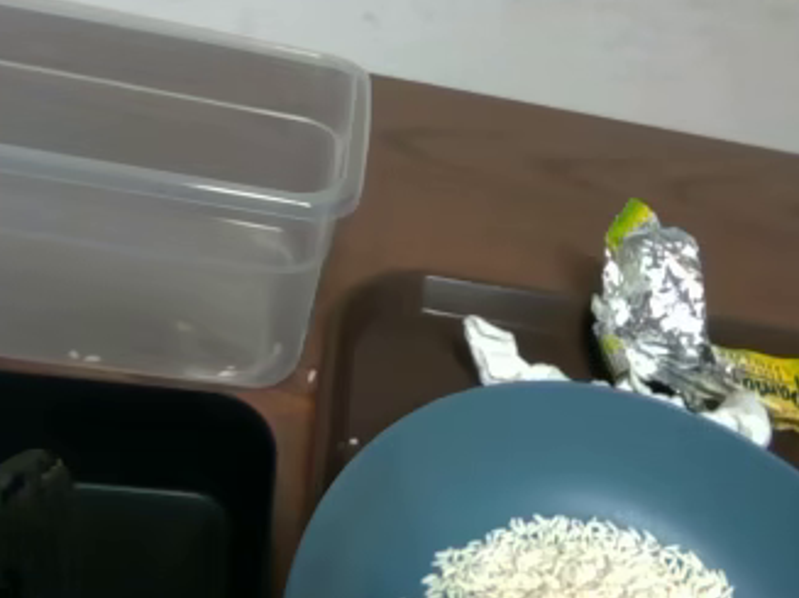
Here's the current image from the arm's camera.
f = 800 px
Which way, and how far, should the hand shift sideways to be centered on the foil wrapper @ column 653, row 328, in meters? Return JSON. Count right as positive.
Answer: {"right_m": 0.098}
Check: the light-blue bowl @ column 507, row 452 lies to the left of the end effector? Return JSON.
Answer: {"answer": false}
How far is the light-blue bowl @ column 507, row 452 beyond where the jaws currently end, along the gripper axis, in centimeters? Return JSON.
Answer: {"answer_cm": 14.6}
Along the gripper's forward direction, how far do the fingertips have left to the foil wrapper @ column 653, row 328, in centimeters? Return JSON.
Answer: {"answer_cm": 23.1}
